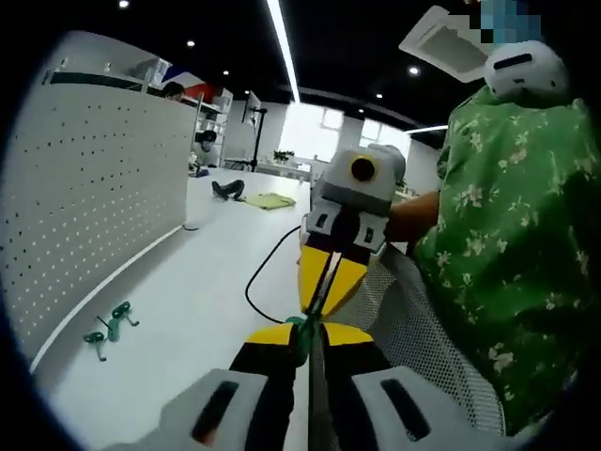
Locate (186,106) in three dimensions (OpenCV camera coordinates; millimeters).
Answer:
(-323, -334, 388)

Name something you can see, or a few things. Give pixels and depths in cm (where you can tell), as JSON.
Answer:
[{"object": "black cable", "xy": [248, 286]}, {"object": "small green hook", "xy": [301, 329], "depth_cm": 10.5}, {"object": "white pegboard mounting plate", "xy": [84, 188]}, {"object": "grey mesh chair", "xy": [414, 339]}, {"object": "table", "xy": [196, 310], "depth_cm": 28.4}]

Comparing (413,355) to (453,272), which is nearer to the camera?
(453,272)

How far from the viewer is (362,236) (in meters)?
0.17

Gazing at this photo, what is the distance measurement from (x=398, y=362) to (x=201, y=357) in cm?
25.8

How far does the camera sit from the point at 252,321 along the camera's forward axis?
300mm

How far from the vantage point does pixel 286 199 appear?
1.03m

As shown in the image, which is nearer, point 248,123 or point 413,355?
point 413,355

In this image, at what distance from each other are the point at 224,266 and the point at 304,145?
5.29 metres

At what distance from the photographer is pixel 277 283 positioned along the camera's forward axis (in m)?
0.41

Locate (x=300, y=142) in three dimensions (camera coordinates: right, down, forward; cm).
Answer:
(-13.5, -241.6, 510.8)

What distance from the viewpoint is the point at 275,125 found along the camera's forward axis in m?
5.00

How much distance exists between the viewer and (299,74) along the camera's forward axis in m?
3.40

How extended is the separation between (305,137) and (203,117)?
2780 millimetres

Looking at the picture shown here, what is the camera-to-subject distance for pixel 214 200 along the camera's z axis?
85.3 cm

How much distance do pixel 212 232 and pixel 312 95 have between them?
533.6cm

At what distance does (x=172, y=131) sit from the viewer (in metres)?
0.38
